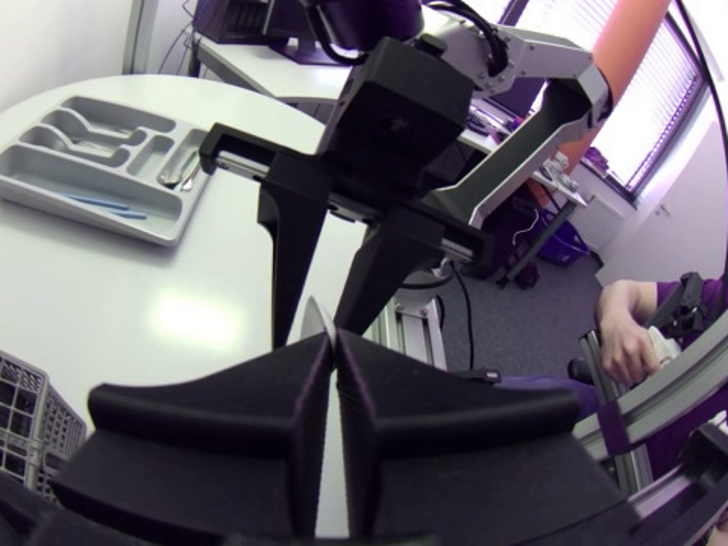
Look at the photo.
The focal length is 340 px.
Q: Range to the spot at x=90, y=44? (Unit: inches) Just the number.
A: 24.0
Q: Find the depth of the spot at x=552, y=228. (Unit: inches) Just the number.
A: 68.9
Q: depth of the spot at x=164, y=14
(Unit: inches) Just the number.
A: 33.7
